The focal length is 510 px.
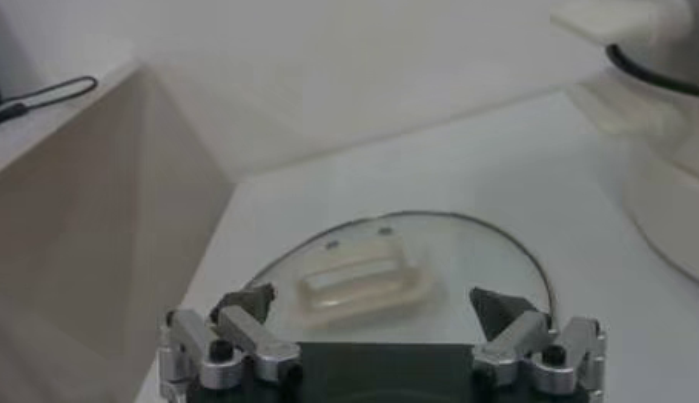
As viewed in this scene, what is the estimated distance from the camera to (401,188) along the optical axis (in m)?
0.559

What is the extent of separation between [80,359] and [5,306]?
15.9 cm

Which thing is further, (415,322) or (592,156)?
(592,156)

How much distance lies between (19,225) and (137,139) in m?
0.266

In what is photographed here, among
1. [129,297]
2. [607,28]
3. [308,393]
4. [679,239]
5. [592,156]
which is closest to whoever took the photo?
[308,393]

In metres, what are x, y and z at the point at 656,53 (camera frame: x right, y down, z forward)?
(0.174, -0.084, 0.278)

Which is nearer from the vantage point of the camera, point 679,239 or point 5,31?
point 679,239

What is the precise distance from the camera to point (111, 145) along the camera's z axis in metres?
0.709

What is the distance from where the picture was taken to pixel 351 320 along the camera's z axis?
402 mm

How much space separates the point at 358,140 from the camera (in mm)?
685

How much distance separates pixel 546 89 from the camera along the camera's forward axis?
635mm

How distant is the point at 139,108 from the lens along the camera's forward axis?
26.68 inches

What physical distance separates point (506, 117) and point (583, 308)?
322 mm

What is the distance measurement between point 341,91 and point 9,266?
0.628 metres

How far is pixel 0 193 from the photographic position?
75.9cm

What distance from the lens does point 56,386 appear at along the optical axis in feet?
3.234

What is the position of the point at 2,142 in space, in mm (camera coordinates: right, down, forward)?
(-311, -53, 449)

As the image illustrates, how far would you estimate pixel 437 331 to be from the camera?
14.72 inches

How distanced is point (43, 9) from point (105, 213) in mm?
297

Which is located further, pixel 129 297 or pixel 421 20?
pixel 129 297

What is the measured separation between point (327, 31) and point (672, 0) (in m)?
0.427

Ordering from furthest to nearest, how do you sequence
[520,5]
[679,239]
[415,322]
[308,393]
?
[520,5] → [415,322] → [679,239] → [308,393]

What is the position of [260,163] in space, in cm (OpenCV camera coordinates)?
(-12.5, -5.4, 71.0)
